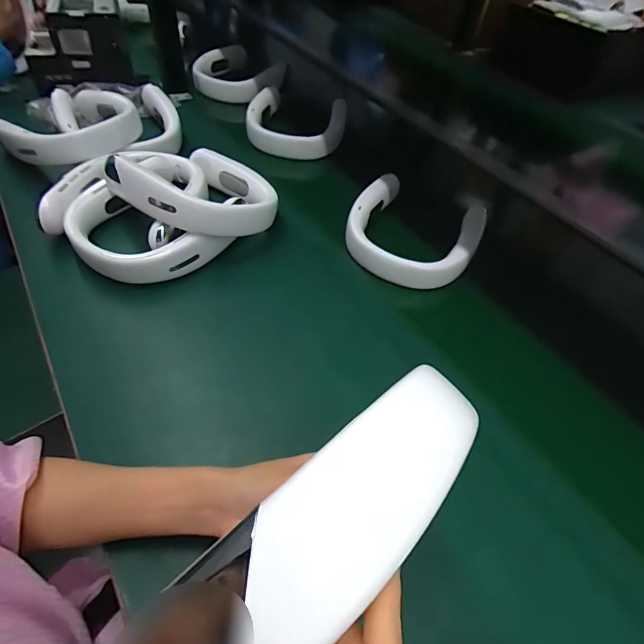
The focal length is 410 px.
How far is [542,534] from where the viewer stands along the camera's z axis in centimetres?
46.4

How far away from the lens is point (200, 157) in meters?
0.641

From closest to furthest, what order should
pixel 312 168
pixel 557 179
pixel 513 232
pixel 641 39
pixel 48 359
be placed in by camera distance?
1. pixel 48 359
2. pixel 312 168
3. pixel 641 39
4. pixel 557 179
5. pixel 513 232

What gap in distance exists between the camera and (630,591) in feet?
1.327

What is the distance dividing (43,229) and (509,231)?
5.565 feet

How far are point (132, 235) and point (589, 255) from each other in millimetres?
1613

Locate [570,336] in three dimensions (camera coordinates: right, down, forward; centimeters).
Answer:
(98.9, 5.8, 163.8)

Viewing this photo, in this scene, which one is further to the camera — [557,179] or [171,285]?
[557,179]

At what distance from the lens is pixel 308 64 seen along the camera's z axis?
47.14 inches

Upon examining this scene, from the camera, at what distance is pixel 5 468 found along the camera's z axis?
0.302m

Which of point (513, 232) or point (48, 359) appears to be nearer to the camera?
point (48, 359)

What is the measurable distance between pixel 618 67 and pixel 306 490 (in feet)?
5.106

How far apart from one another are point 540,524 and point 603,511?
6.6cm

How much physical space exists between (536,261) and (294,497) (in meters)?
1.798

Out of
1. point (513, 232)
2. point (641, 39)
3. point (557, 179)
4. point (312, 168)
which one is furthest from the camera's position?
point (513, 232)

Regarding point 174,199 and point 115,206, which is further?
point 115,206

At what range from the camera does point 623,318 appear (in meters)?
1.514

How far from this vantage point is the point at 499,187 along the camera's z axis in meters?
1.768

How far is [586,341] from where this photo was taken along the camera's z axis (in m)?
1.596

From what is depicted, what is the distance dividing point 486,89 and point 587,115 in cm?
32.0

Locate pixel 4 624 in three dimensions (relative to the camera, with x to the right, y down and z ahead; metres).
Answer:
(-0.177, 0.169, 0.229)

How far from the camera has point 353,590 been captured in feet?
0.474

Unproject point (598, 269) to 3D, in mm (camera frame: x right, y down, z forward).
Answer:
(1042, -197, 1550)
